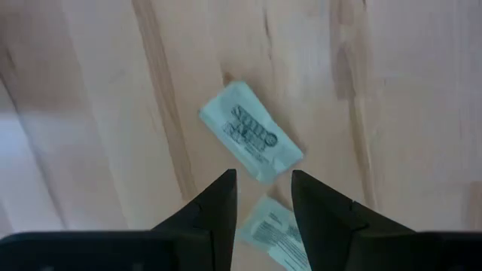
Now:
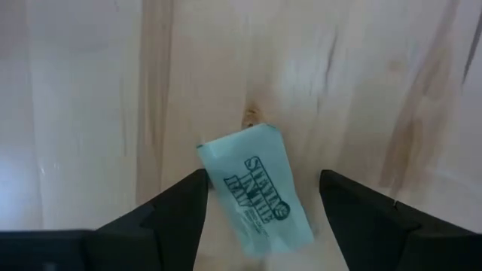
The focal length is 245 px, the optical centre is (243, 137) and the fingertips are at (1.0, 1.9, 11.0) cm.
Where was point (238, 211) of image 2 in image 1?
[240, 149]
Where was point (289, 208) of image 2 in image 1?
[276, 136]
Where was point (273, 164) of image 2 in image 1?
[254, 107]
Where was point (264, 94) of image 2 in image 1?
[231, 62]
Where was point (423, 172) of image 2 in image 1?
[366, 78]
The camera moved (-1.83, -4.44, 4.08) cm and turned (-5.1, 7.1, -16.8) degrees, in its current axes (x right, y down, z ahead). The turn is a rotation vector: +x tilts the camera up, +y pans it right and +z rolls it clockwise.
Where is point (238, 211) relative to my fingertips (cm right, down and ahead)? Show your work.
In image 1: (240, 149)
Lens distortion: small
Corrected for the turn = (240, 149) rotated by (5.1, -7.1, 16.8) degrees = (210, 122)
Parallax in y = 122 − 211 = -89 px
Pixels from centre = 122 − 137 = -15 px
Depth = (focal length × move down − pixels from centre × move ahead) ÷ parallax = (245 × (-4.44) − (-15) × 4.08) ÷ (-89) = (-1087.8 − (-61.2)) ÷ (-89) = -1026.6 ÷ (-89) = 11.5 cm
Right of the camera = (x − centre x) × depth ÷ focal length = (238 − 243) × 11.5 ÷ 245 = -0.2 cm
Down from the camera = (y − centre y) × depth ÷ focal length = (211 − 137) × 11.5 ÷ 245 = 3.5 cm
Offset = (right, down, depth) − fingertips = (-0.2, 3.5, 11.5) − (1.0, 1.9, 11.0) = (-1.2, 1.6, 0.5) cm
Between the fingers? maybe
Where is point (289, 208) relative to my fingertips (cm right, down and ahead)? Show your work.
In image 1: (276, 136)
Lens distortion: small
Corrected for the turn = (276, 136) rotated by (5.1, -7.1, 16.8) degrees = (248, 120)
Parallax in y = 120 − 208 = -88 px
Pixels from centre = 120 − 137 = -17 px
Depth = (focal length × move down − pixels from centre × move ahead) ÷ parallax = (245 × (-4.44) − (-17) × 4.08) ÷ (-88) = (-1087.8 − (-69.36)) ÷ (-88) = -1018.44 ÷ (-88) = 11.6 cm
Right of the camera = (x − centre x) × depth ÷ focal length = (289 − 243) × 11.6 ÷ 245 = 2.2 cm
Down from the camera = (y − centre y) × depth ÷ focal length = (208 − 137) × 11.6 ÷ 245 = 3.4 cm
Offset = (right, down, depth) − fingertips = (2.2, 3.4, 11.6) − (1.0, 1.9, 11.0) = (1.2, 1.5, 0.6) cm
Between the fingers? maybe
